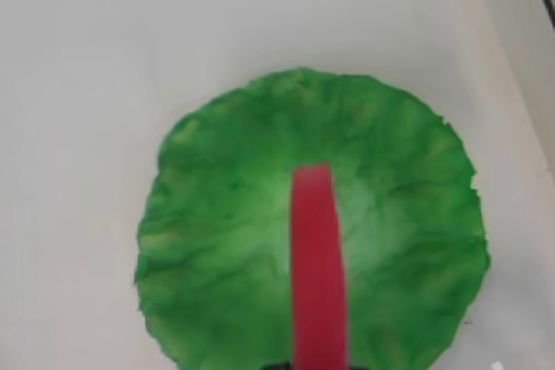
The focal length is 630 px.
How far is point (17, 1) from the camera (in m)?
0.22
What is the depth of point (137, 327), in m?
0.23
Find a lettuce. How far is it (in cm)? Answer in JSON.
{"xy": [220, 263], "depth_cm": 21.3}
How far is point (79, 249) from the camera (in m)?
0.23
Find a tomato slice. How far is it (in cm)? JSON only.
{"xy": [320, 277], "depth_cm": 9.8}
